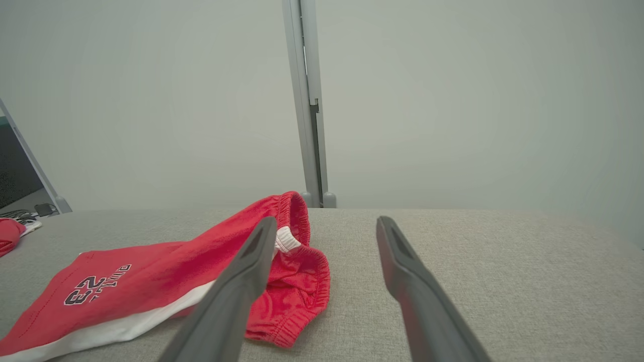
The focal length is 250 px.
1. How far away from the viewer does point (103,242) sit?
Its depth is about 37.7 cm.
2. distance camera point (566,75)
The camera is 51.7 cm from point (566,75).
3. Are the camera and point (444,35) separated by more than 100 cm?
No
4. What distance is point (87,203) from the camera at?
91.0 cm from the camera.
